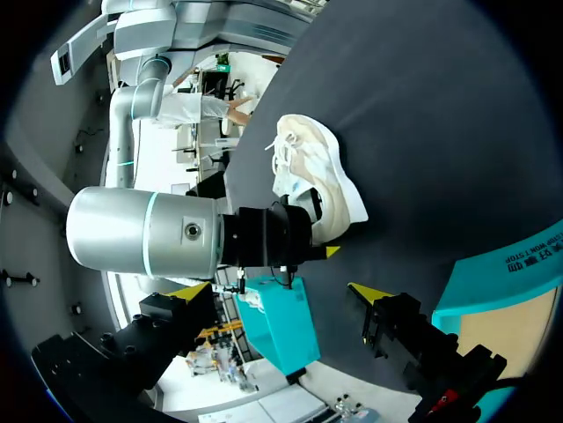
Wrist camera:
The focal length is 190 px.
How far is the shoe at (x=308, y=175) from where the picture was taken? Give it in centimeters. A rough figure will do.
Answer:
30
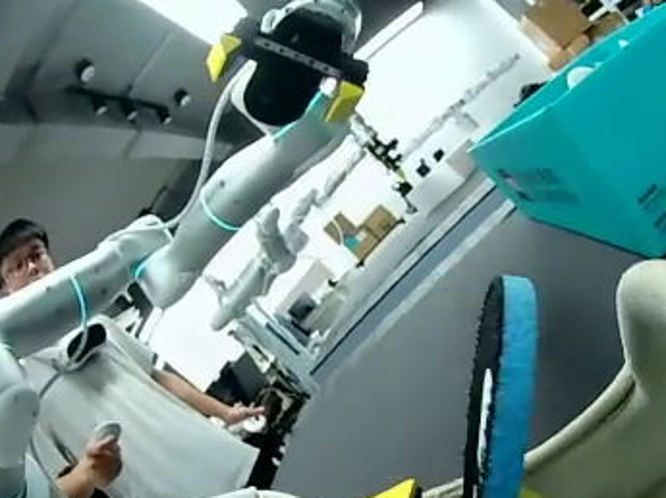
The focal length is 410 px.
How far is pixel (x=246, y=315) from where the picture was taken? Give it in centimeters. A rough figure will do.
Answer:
204
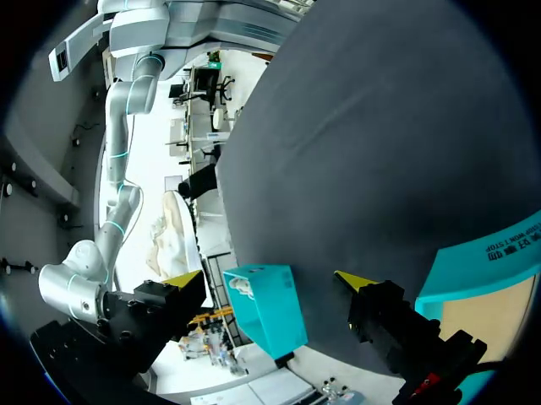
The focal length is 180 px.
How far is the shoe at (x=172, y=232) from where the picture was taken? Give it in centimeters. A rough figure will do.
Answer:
31
